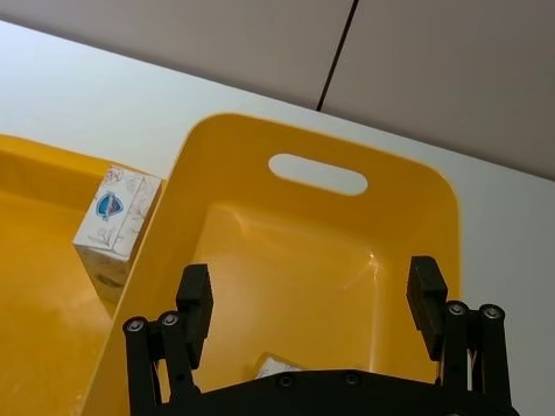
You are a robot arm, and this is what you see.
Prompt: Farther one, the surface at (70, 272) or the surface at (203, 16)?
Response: I think the surface at (203, 16).

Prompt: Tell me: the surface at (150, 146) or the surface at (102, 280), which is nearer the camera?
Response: The surface at (102, 280), it seems.

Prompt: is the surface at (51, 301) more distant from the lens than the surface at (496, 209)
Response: no

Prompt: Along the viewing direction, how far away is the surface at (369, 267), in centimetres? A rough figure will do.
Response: Estimated at 43 cm.

